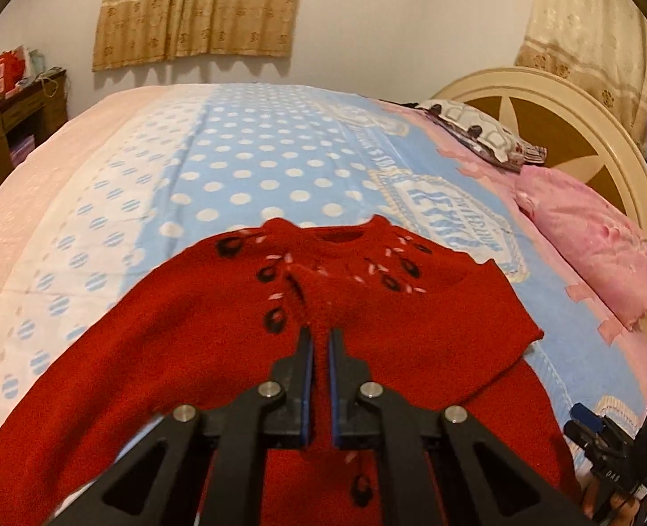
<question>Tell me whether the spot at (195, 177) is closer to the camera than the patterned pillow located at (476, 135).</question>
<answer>Yes</answer>
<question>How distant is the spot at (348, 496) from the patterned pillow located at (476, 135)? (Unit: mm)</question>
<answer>About 1194 mm</answer>
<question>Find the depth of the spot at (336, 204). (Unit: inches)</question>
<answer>About 16.1 in</answer>
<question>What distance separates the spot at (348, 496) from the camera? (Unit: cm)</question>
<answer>About 14.9 cm</answer>
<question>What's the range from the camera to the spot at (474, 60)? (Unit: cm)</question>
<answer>About 109.7 cm</answer>
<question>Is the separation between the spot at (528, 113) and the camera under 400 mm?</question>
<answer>No</answer>
